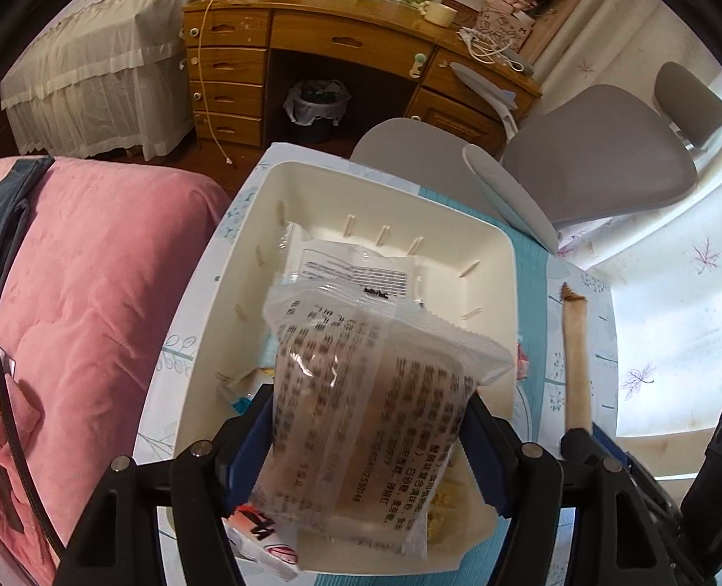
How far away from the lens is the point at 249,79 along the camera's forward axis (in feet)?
2.62

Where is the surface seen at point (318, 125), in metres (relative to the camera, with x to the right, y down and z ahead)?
(-0.187, -0.744, 1.169)

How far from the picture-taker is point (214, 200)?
1.657 feet

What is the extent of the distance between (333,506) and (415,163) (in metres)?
0.77

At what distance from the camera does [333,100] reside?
1135mm

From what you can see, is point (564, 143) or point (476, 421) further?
point (564, 143)

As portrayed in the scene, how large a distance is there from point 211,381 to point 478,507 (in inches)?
9.69

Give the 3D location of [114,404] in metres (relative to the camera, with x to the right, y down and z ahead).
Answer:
(-0.393, 0.168, 0.332)

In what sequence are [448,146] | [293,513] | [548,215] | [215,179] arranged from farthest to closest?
1. [215,179]
2. [448,146]
3. [548,215]
4. [293,513]

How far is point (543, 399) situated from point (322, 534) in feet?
1.14

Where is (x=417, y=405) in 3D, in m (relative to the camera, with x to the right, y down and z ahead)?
(0.019, 0.037, 0.092)

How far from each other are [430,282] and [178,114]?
130.2 centimetres

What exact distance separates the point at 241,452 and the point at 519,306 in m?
0.38

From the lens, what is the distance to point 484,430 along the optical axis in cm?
8.2

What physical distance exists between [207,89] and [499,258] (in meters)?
1.16

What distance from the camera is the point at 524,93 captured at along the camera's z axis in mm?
663

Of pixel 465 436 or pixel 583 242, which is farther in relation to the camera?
pixel 583 242

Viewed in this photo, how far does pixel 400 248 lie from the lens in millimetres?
337

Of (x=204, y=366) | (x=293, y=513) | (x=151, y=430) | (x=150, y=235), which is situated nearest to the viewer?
(x=293, y=513)

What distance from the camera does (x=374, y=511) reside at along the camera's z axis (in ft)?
0.28

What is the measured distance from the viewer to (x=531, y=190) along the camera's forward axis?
58.9cm

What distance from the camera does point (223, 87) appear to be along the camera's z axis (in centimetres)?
81.9
